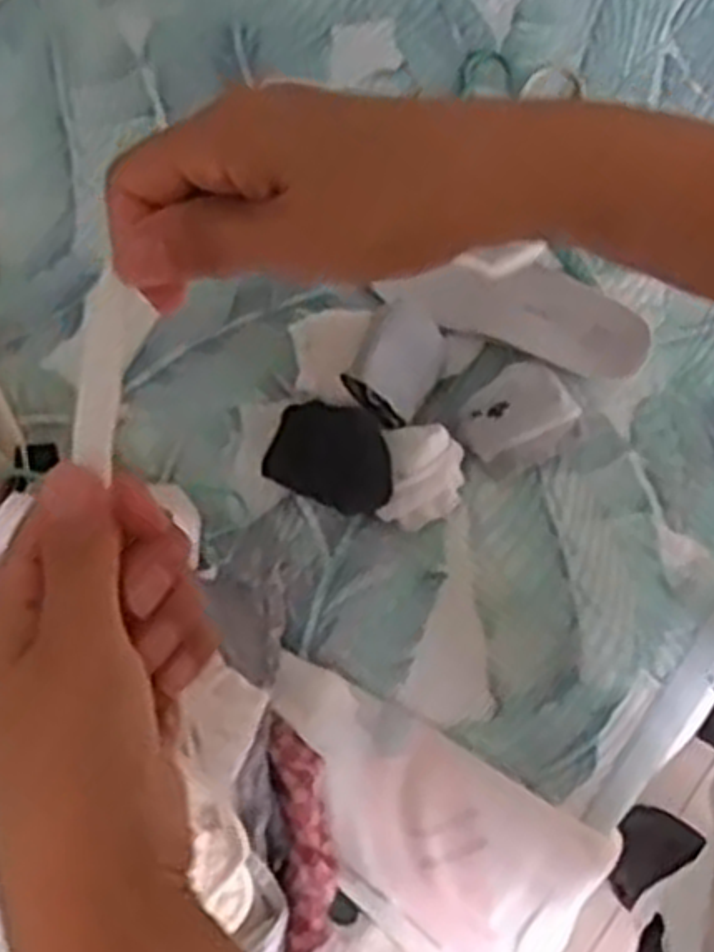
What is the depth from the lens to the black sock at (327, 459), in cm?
98.2
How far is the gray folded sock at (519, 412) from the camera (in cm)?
98.6
